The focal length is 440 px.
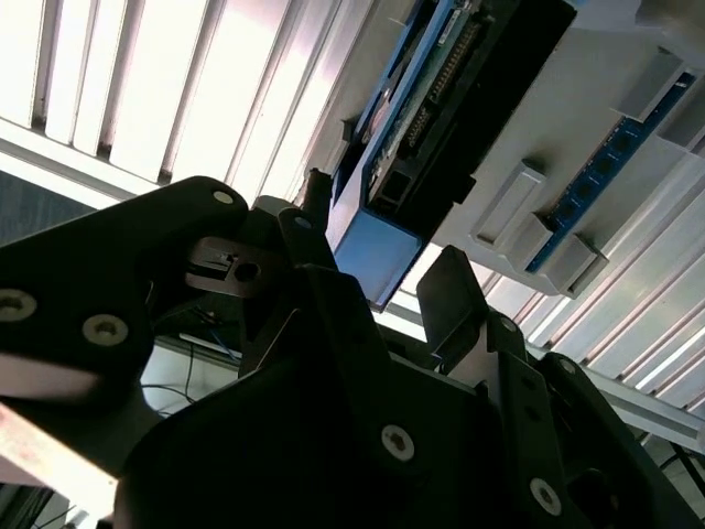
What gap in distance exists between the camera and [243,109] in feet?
0.86

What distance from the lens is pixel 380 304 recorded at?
0.457 ft

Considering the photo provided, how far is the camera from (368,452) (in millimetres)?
61

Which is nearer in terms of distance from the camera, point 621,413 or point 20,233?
point 621,413

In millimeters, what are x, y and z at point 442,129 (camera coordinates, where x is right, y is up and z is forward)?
(24, 35, 116)

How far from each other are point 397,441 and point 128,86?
0.27m

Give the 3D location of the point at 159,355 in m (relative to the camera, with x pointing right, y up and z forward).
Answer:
(-0.558, -0.274, 1.262)

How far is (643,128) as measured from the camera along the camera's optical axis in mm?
237

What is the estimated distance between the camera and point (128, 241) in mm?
82

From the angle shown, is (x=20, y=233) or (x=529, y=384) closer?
(x=529, y=384)

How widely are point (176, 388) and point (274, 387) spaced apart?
141.1cm

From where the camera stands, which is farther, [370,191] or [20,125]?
[20,125]

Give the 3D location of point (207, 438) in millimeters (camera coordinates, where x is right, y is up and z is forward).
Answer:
(-20, -25, 61)

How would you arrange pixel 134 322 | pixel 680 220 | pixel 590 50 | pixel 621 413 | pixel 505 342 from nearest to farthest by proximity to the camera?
pixel 134 322 → pixel 505 342 → pixel 590 50 → pixel 680 220 → pixel 621 413

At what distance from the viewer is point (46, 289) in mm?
66

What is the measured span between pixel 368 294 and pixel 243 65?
0.18 metres

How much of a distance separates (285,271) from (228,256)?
1.4 centimetres

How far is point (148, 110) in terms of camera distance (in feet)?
0.86

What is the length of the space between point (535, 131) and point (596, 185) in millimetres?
47

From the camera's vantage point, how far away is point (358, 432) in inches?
2.50

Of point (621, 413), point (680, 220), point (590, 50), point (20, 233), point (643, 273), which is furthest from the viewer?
point (20, 233)

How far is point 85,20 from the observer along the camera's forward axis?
23.8 cm

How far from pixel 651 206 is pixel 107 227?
1.058ft
